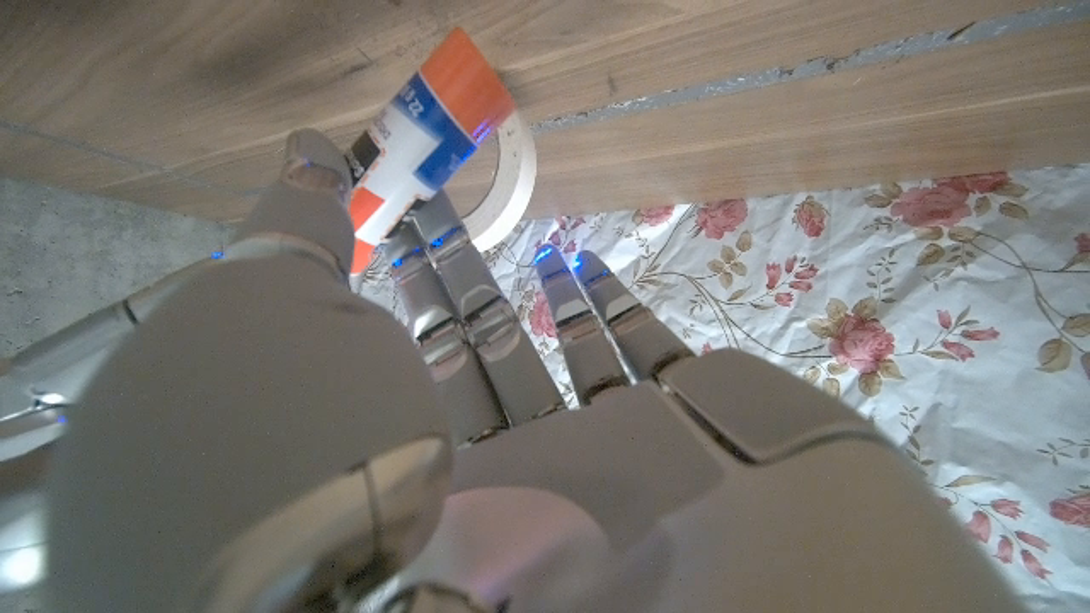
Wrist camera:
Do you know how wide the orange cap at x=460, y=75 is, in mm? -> 17
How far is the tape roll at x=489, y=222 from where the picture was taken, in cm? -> 25.4
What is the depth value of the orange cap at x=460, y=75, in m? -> 0.109
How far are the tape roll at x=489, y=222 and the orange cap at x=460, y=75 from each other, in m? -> 0.145
